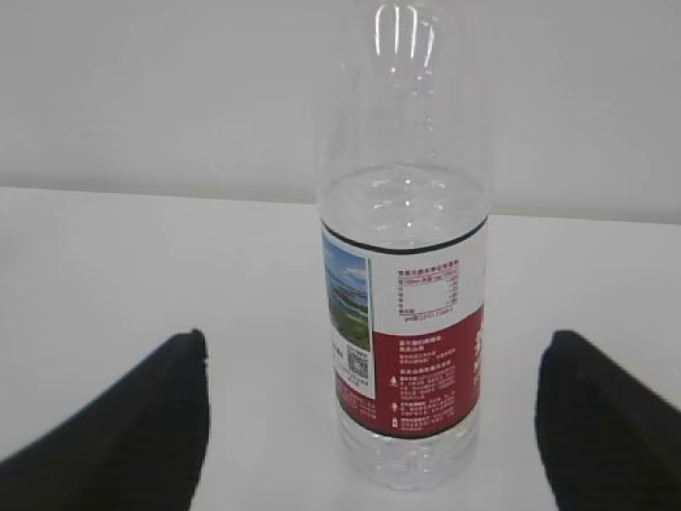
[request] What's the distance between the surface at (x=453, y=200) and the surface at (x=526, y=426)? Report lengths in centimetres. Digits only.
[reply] 14.9
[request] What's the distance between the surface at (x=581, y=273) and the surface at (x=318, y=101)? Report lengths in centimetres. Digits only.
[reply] 21.6
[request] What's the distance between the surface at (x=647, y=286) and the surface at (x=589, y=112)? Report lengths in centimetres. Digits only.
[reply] 12.1
